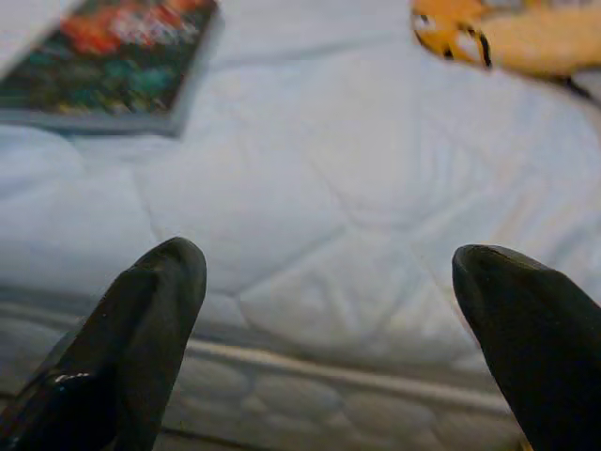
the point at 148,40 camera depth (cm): 30.0
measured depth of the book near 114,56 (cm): 28.5
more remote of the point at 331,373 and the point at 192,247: point at 331,373
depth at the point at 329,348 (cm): 21.6
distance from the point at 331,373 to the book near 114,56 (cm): 27.1
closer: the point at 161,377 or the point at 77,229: point at 161,377
